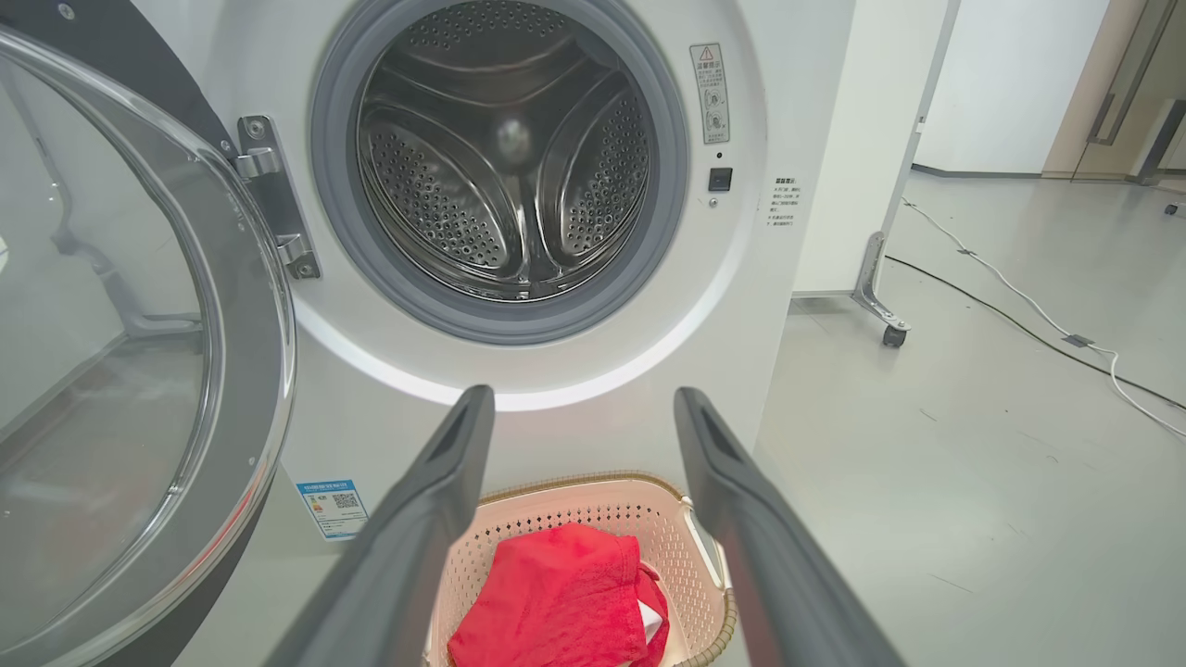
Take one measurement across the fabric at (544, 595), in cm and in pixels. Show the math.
True size ≈ 18.2 cm
Edges: (478, 595), (662, 595)
Size in the image = 662 - 478 = 184 px
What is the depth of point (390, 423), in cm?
47.1
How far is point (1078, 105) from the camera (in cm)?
242.2
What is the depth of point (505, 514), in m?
0.488
